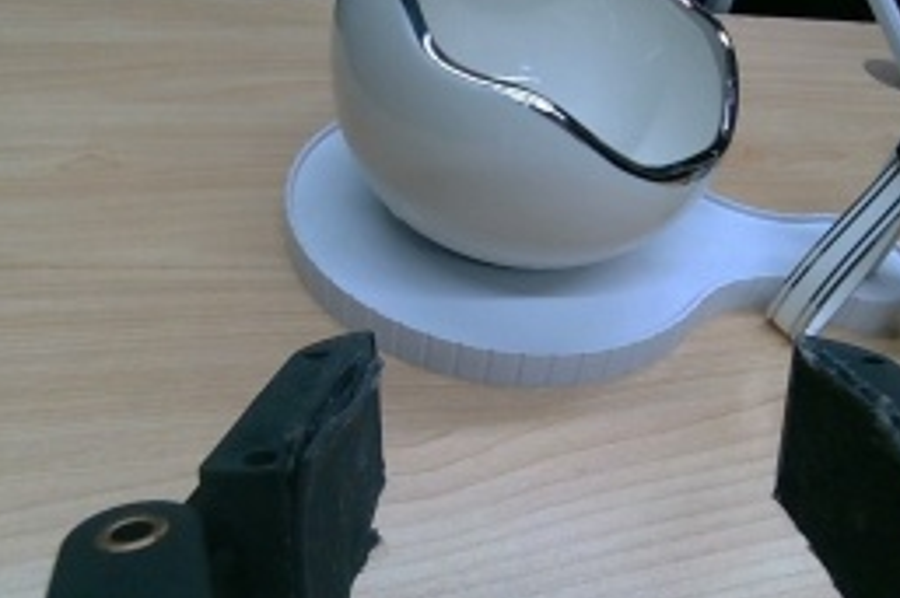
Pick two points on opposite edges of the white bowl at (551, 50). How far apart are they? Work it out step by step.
Actual size ~ 13.3 cm
Edge pixels: (337, 97), (737, 97)
Size in the image = 737 - 337 = 400 px
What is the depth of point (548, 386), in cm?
25.3
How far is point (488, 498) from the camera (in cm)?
22.0
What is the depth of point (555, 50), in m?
0.296
